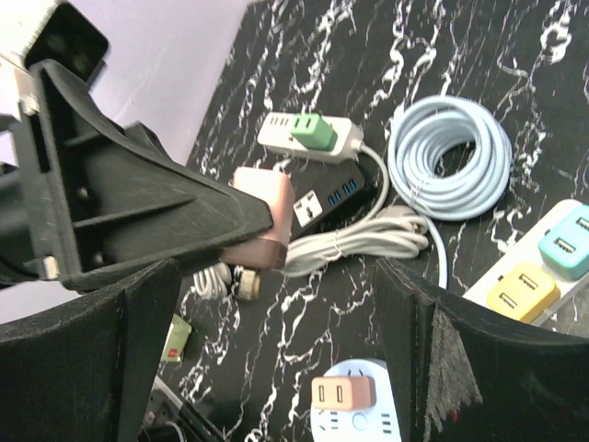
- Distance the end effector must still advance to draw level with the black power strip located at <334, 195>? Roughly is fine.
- 21 centimetres
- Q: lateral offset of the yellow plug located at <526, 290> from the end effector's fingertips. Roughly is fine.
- Right 16 centimetres
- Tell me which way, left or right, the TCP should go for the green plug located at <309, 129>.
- Right
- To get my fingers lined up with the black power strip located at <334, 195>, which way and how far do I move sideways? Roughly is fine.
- Right 6 centimetres
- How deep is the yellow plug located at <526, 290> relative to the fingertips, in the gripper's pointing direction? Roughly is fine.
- 3 centimetres
